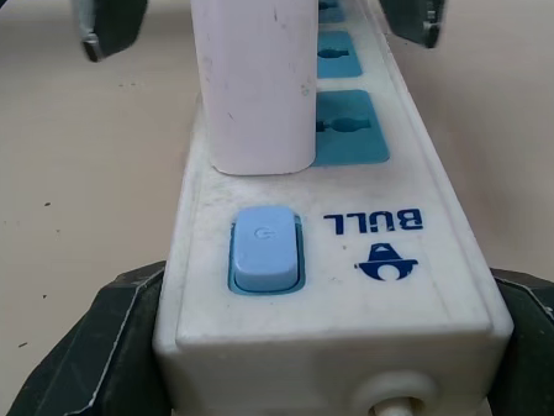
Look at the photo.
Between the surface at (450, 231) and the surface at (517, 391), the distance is 2.9cm.
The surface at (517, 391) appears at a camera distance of 7.2cm.
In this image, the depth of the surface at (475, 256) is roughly 8.3cm.
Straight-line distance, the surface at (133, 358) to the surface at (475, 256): 5.8cm.
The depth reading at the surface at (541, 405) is 6.7cm.
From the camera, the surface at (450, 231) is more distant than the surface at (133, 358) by 2.0cm.
